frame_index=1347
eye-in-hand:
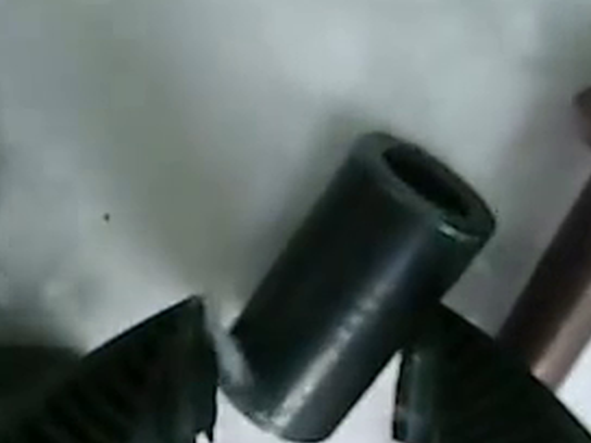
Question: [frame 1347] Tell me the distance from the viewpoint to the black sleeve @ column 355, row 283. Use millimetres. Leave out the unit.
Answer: 120

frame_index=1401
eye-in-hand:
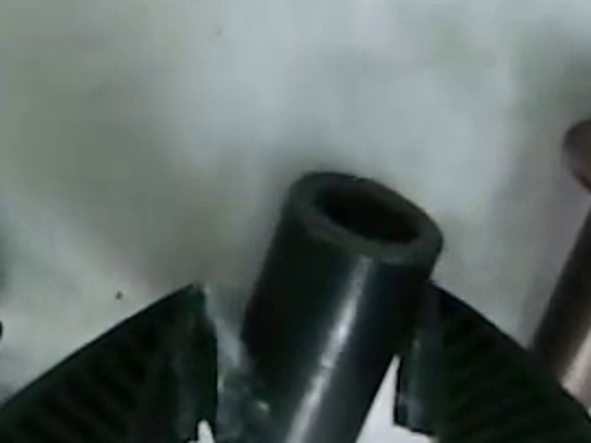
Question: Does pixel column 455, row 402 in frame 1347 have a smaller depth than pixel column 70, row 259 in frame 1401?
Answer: Yep.

